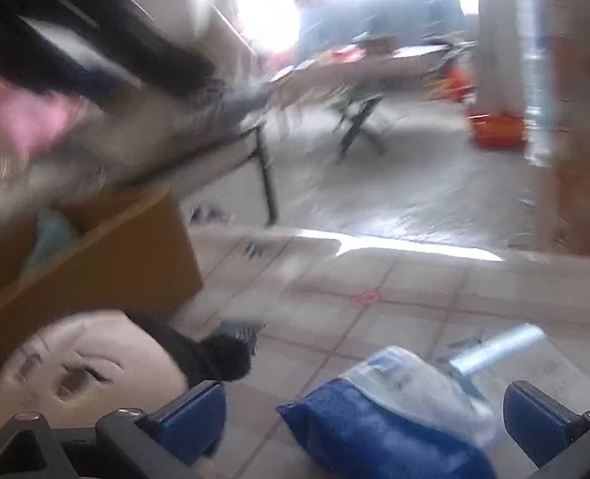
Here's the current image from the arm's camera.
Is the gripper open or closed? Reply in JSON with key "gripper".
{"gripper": "open"}
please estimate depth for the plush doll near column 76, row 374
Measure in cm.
21.6
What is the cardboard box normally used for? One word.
Storage
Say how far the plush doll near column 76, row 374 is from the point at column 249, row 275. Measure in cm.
29.1
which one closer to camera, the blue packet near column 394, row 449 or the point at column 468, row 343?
blue packet near column 394, row 449
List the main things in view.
Plush doll, blue and white packet, cardboard box, checked cloth, table, folding stool, red basin
